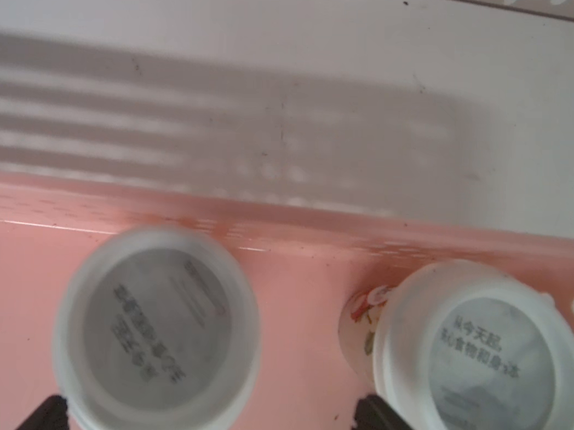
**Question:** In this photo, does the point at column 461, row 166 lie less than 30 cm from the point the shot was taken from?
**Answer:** yes

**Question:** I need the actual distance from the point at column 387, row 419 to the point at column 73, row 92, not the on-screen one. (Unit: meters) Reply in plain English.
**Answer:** A straight line from the point at column 387, row 419 to the point at column 73, row 92 would be 0.206 m long.

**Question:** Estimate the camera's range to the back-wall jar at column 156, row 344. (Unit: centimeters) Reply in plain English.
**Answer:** The back-wall jar at column 156, row 344 lies at roughly 11.2 cm from the camera.

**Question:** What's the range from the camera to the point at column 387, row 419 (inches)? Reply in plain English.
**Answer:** Looking through the camera, the point at column 387, row 419 is about 3.5 in away.

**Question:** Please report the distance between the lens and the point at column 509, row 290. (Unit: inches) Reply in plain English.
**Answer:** The point at column 509, row 290 sits 5.8 in from the camera.

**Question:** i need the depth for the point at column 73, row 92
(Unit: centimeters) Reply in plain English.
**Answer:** Measured from the camera, the point at column 73, row 92 is 19.0 cm away.

